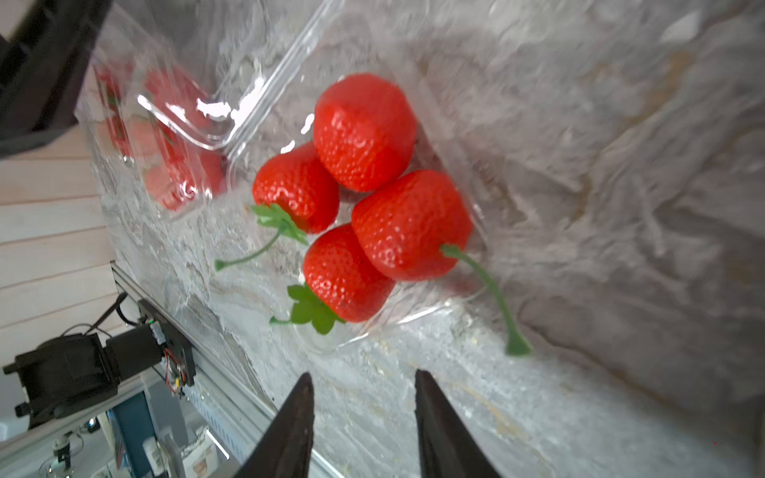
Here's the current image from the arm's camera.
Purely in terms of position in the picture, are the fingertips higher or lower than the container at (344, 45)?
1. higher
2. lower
2.

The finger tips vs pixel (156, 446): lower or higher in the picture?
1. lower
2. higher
2.

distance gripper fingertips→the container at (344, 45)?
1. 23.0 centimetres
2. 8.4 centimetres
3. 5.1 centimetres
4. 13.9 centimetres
4.

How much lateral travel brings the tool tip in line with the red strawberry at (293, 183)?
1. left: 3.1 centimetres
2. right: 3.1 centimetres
1.

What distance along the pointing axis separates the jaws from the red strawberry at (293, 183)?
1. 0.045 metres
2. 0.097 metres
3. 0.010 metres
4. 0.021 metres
1.

